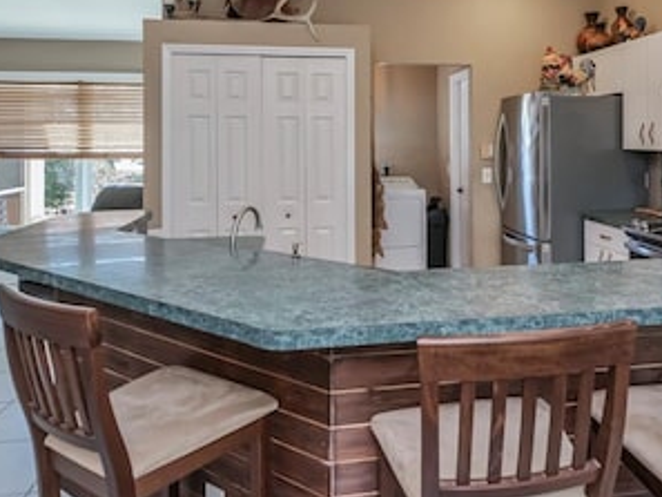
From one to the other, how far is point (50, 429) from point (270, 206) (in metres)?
3.08

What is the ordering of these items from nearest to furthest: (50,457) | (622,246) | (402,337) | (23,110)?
(402,337) → (50,457) → (622,246) → (23,110)

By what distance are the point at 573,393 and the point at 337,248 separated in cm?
315

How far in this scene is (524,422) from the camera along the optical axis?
1.27 meters

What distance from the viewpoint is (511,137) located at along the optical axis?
4.61 m

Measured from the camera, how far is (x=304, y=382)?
177 centimetres

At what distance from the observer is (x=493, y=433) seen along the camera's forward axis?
1.27 meters

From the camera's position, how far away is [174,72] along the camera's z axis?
452cm

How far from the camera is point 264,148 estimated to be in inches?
183

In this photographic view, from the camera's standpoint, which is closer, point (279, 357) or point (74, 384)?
point (74, 384)

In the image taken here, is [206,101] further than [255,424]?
Yes

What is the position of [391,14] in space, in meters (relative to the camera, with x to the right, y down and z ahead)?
(0.45, -1.74, 4.91)

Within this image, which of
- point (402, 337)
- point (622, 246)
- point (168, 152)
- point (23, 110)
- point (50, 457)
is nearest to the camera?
point (402, 337)

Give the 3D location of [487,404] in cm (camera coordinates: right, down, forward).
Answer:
(38, 36, 165)

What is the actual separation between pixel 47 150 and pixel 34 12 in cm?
153

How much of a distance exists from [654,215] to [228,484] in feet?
10.0

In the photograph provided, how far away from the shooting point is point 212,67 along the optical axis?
14.9 feet

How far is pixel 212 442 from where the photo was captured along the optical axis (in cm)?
169

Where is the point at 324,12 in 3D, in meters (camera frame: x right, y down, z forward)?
(-0.04, -1.73, 4.88)

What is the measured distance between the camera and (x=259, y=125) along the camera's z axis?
463 cm

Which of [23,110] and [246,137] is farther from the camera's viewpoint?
[23,110]

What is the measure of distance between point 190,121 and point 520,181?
7.29ft

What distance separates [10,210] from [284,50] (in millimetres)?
4149
